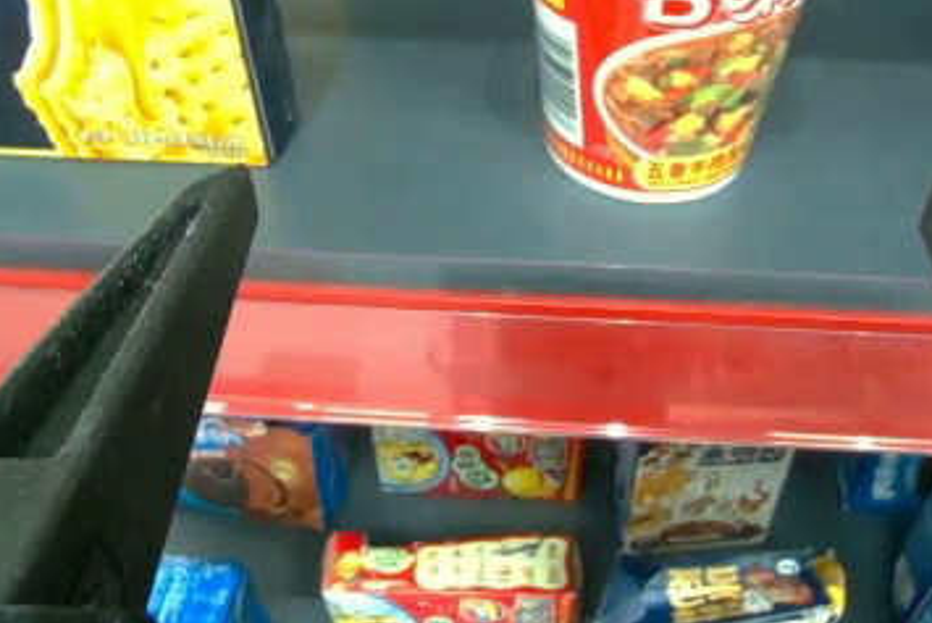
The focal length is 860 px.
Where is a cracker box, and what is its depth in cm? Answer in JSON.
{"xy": [455, 595], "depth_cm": 49.9}
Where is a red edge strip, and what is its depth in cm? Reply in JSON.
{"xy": [676, 369], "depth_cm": 23.3}
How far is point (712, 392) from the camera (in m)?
0.24
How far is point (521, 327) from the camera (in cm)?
23.0
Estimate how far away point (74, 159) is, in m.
0.27
